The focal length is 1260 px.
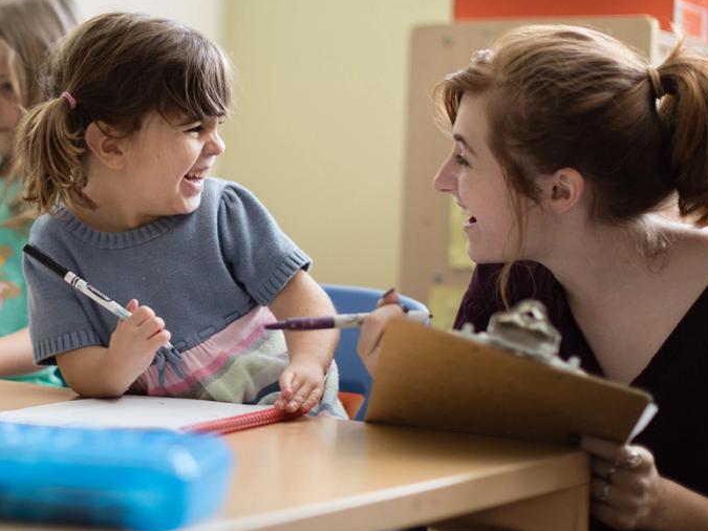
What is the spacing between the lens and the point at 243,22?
3.98m

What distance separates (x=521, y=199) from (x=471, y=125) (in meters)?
0.09

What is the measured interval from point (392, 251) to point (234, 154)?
2.15 feet

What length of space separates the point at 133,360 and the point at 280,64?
2.78 meters

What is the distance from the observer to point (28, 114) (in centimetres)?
141

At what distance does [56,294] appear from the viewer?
4.41 feet

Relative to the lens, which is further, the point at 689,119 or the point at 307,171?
the point at 307,171

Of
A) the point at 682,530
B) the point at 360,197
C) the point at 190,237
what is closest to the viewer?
the point at 682,530

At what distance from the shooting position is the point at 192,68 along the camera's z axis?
137cm

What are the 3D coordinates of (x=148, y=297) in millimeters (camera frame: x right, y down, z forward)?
(-225, 35, 1373)

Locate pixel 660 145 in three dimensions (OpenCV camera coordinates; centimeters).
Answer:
(28, -11, 118)

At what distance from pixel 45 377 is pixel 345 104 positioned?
2200 millimetres

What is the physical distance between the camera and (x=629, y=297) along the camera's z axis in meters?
1.21

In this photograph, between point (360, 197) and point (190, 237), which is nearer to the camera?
point (190, 237)

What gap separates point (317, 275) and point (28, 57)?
2.15 metres

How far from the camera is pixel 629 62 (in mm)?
1177

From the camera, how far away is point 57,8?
6.16 ft

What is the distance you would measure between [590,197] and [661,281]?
104 mm

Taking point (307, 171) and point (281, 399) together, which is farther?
point (307, 171)

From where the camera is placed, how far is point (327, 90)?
3826 millimetres

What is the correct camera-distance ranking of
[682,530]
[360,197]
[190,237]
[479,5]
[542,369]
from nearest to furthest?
[542,369], [682,530], [190,237], [479,5], [360,197]

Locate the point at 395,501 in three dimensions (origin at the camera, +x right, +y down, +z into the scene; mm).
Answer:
(25, 143, 765)

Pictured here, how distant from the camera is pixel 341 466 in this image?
85 centimetres
